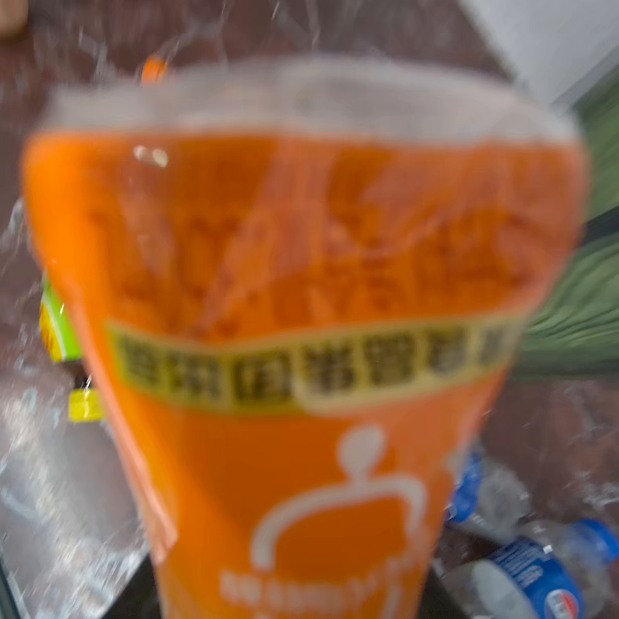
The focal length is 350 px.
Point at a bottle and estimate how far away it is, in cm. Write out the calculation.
Pixel: (544, 576)
Edges: (457, 569), (606, 569)
Apparent size = 606 - 457 = 149 px
Real size ~ 11.6 cm
Distance = focal length * real size / apparent size = 350 * 11.6 / 149 = 27.2 cm
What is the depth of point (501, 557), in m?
0.273
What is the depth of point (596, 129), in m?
0.212
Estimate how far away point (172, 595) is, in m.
0.063
